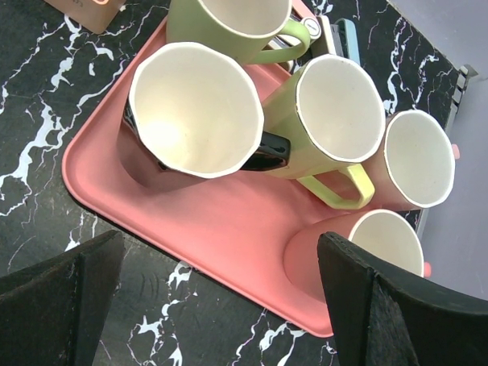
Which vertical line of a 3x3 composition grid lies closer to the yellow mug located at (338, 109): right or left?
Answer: right
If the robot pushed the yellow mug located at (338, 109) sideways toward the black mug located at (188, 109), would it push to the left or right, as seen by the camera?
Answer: left
